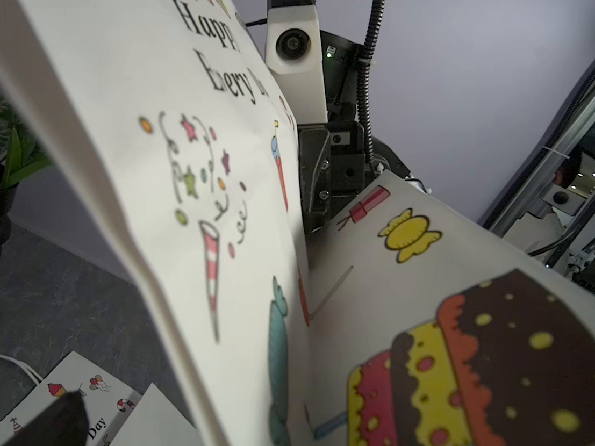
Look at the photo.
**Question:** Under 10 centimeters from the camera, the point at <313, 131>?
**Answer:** No

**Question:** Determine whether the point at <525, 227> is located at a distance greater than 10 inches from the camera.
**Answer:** Yes

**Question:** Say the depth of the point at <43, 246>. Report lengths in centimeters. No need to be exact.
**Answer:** 70 centimeters

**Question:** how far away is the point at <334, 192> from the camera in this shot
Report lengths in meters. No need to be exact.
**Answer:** 0.27 meters

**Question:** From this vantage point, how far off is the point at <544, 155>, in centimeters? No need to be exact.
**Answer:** 73 centimeters

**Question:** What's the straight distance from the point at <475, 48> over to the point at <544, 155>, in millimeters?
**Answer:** 230 millimeters

